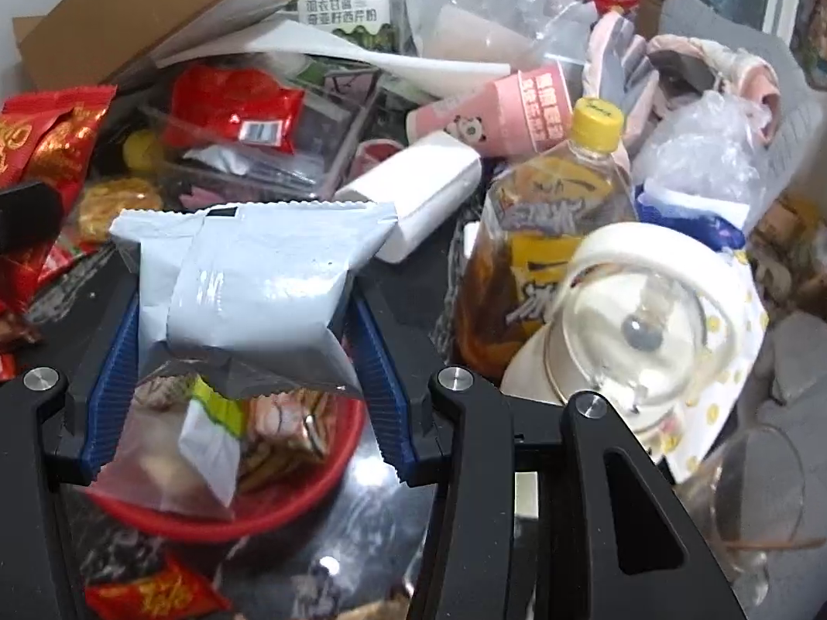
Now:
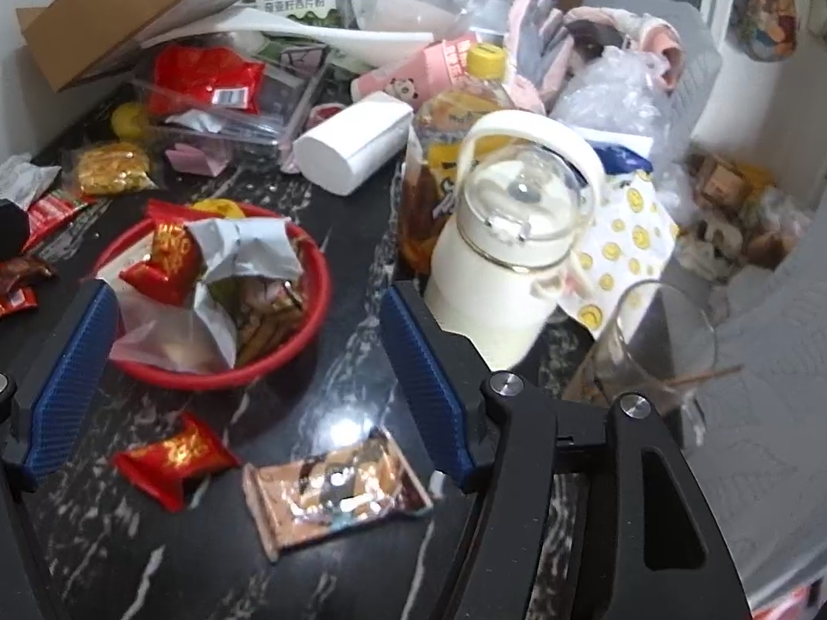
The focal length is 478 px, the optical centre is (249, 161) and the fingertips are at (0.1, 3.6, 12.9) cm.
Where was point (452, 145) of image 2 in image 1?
[544, 239]
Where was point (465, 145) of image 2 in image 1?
[572, 267]
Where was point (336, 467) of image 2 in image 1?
out of view
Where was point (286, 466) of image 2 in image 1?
out of view
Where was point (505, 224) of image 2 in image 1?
[616, 389]
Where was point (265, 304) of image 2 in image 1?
[278, 437]
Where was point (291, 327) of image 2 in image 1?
[309, 463]
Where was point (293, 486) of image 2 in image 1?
out of view
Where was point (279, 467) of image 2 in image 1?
out of view
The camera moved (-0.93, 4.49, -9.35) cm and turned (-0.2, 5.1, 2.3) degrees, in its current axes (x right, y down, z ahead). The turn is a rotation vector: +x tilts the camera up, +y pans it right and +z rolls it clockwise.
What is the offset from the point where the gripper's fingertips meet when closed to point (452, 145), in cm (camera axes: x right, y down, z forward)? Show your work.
Match in image 1: (544, 239)
Lens distortion: too large to triangulate
Depth ≈ 31.6 cm
Right of the camera ≈ 14.4 cm
Down from the camera ≈ -1.1 cm
Offset = (right, down, depth) - fingertips = (14.4, -1.1, 31.6) - (0.1, 3.6, 12.9) = (14.3, -4.7, 18.7) cm
Between the fingers? no
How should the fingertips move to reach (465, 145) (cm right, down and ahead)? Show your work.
Match in image 1: (572, 267)
Lens distortion: too large to triangulate
Depth ≈ 26.5 cm
Right of the camera ≈ 13.0 cm
Down from the camera ≈ -1.0 cm
Offset = (right, down, depth) - fingertips = (13.0, -1.0, 26.5) - (0.1, 3.6, 12.9) = (12.9, -4.6, 13.6) cm
Between the fingers? no
